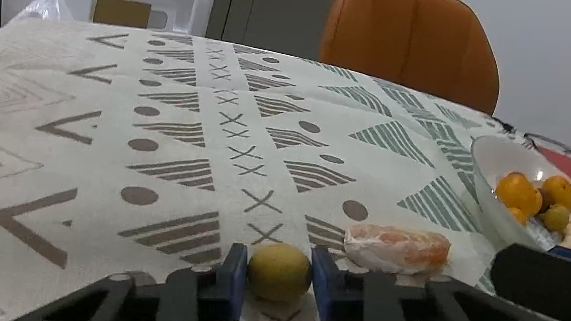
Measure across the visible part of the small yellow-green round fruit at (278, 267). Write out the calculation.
Actual span: about 2.2 cm
Opposite edges: (278, 243), (278, 301)
Apparent span = 301 - 243 = 58 px
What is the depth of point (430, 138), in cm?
35.4
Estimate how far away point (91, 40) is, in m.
0.33
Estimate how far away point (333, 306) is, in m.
0.10
